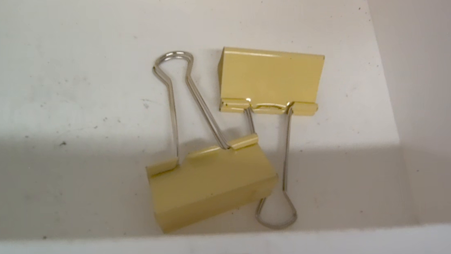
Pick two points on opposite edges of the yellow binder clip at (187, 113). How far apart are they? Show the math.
Actual span ≈ 7.7 cm
Edges: (166, 53), (222, 212)
Span in the image = sqrt((222 - 166)^2 + (212 - 53)^2) = 169 px
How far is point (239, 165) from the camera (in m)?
0.113
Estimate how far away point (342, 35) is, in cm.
15.4
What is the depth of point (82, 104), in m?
0.121
